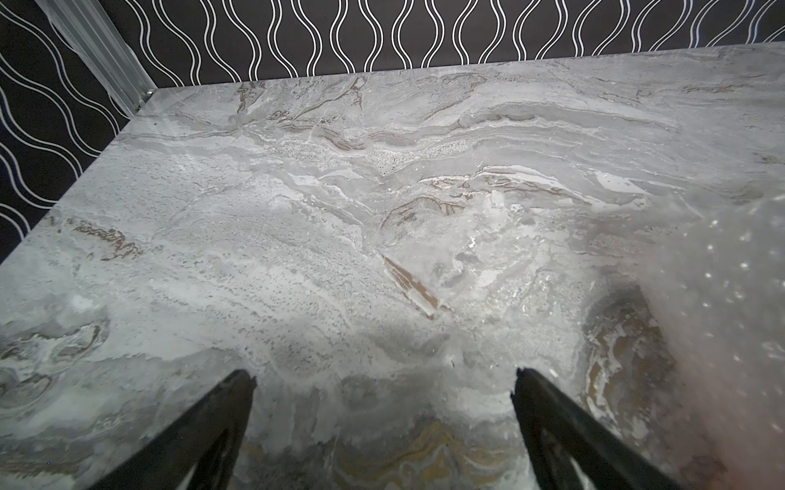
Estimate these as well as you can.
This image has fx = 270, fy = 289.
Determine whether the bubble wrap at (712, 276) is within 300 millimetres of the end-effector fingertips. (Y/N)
Y
